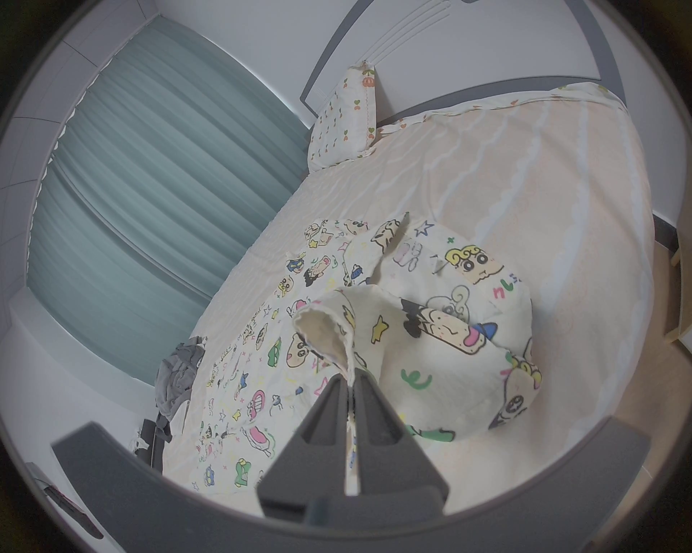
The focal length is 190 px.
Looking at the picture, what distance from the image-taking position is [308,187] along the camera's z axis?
886 millimetres

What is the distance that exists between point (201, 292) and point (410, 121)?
6.202 ft

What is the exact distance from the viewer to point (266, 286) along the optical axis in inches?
18.45

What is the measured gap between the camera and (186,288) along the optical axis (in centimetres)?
131.8

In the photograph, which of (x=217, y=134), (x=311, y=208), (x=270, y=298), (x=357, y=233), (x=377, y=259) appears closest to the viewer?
(x=377, y=259)

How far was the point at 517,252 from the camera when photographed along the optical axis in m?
0.12

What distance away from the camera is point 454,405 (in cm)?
8.9

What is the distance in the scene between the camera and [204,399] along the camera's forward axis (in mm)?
383

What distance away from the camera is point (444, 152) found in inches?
10.75

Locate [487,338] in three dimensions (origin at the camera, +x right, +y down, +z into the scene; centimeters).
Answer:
(8.6, 3.8, 9.3)

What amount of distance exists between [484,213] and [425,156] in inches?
8.80

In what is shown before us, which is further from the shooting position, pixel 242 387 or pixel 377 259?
pixel 242 387

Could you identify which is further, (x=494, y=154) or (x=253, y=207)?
(x=253, y=207)

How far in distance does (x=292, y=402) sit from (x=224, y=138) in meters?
1.74

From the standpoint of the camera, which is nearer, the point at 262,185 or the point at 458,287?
the point at 458,287

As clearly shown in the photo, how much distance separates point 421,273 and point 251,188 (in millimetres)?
1575

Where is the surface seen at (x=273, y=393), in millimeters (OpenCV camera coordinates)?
(-100, 161, 221)

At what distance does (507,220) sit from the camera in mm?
138

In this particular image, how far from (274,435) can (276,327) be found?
17.2 cm

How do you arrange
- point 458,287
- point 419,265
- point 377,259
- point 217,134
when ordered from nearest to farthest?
point 458,287 → point 419,265 → point 377,259 → point 217,134

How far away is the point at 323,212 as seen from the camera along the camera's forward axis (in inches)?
19.78

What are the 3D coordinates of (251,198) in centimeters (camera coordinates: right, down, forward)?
(-76.3, -63.3, 133.7)

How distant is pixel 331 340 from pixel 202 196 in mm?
1668
